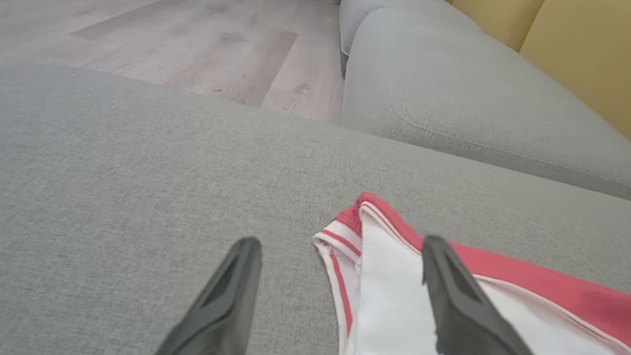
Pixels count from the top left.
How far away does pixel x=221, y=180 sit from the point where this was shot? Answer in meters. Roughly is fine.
0.28 meters.

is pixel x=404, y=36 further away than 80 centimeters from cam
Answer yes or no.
Yes.

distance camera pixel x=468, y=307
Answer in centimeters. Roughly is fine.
8 centimeters.

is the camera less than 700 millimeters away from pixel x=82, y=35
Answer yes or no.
No.

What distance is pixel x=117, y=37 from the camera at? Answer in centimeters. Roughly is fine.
160 centimeters.

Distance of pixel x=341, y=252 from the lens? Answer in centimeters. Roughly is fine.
24 centimeters.

